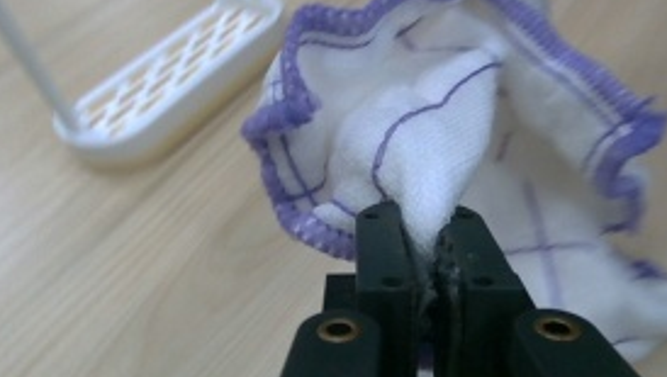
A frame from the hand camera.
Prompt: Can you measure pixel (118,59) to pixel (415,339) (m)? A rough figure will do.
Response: 0.36 m

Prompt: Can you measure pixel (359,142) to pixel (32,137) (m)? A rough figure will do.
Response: 0.29 m

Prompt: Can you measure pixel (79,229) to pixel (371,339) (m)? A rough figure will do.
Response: 0.26 m

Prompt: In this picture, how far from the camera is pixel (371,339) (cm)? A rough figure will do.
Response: 7 cm

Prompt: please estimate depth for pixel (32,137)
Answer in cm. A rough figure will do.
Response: 34 cm

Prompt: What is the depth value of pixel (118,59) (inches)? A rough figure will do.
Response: 15 in

